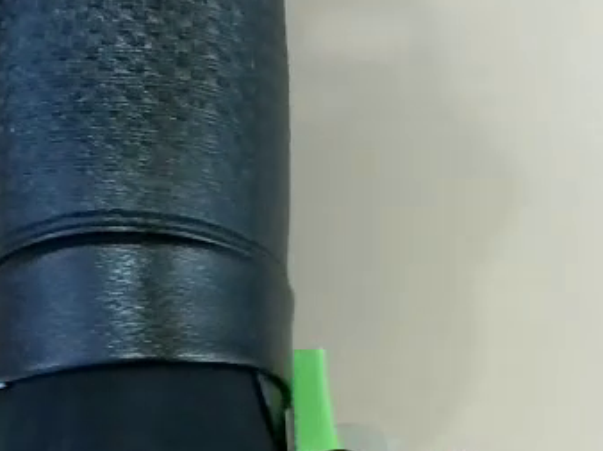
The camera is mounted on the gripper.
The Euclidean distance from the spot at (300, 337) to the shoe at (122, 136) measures 4 in.
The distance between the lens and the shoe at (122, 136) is 4 in.
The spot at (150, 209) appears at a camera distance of 4 in.
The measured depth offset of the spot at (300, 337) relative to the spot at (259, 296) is 4 in.
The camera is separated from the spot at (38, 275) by 4 in.
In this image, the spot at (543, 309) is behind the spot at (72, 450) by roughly 5 in.
